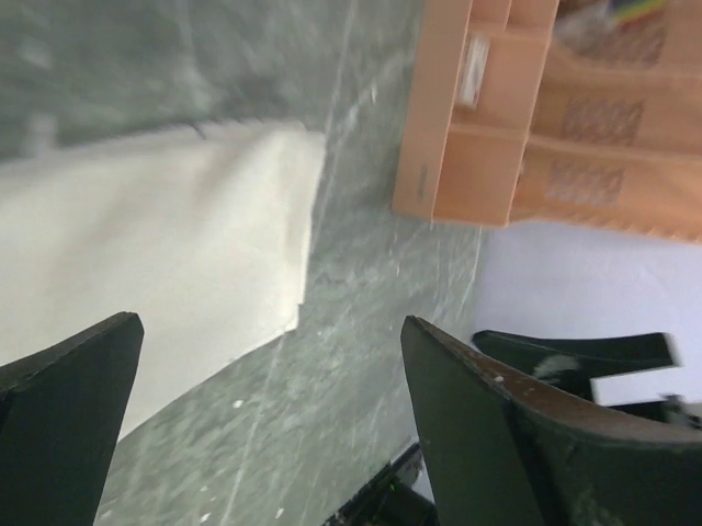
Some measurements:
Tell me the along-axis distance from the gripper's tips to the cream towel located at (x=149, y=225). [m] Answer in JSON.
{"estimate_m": 0.09}
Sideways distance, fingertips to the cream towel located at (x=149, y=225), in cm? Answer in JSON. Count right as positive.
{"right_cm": -7}
